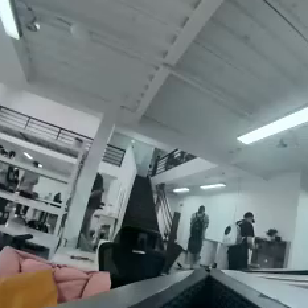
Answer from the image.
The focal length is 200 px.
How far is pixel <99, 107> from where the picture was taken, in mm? 3393 mm
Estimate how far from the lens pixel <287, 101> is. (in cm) 204.3 cm
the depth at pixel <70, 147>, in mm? 2689 mm
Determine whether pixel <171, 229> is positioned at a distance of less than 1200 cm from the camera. Yes
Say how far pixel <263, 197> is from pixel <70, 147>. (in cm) 395.4 cm
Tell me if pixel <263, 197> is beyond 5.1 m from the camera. No
